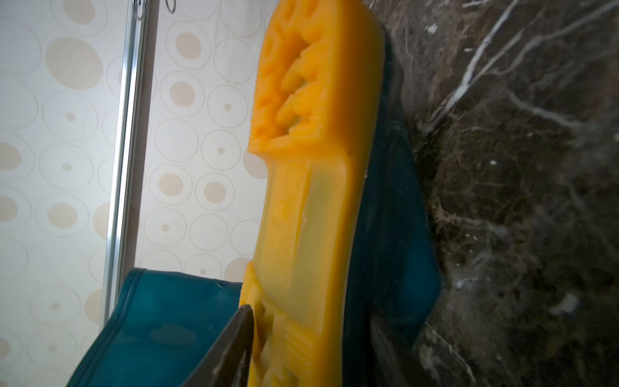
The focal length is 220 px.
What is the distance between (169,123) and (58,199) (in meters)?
0.310

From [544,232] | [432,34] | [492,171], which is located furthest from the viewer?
[432,34]

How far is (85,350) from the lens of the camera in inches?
23.04

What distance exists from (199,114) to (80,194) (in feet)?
1.113

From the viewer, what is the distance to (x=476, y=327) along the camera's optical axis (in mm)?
106

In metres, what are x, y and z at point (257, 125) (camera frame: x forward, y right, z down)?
(0.099, -0.022, -0.029)

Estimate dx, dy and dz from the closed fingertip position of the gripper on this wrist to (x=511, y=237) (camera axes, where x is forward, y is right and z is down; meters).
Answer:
(0.003, 0.093, -0.031)

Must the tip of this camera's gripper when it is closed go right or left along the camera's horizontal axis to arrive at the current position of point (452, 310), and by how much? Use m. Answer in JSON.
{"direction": "right", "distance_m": 0.080}

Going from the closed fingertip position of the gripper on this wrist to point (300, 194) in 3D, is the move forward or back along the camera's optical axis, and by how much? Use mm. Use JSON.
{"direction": "back", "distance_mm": 18}

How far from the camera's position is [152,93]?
0.542m

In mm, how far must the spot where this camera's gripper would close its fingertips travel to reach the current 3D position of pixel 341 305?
35

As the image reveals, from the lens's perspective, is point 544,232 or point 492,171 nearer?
point 544,232

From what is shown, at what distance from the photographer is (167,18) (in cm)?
52.7

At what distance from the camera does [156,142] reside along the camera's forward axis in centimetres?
56.0

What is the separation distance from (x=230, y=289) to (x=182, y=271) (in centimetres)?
35.4

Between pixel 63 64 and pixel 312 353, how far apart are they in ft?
2.516

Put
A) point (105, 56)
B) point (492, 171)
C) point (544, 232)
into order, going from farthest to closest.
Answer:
point (105, 56)
point (492, 171)
point (544, 232)

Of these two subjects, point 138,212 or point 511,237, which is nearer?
point 511,237

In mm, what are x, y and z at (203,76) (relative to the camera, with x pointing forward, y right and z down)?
(565, -269, -284)

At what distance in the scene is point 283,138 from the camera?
8.0cm

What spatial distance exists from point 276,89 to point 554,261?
0.126 metres

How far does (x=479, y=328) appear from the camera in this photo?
104 millimetres

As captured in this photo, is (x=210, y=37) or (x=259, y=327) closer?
(x=259, y=327)

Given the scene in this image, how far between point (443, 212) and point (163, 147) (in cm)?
64.2

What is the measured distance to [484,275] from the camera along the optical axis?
0.106m

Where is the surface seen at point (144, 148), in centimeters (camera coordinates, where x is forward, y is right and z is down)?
(55.4, -41.7, -10.6)

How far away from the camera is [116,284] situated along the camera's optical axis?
55.5 centimetres
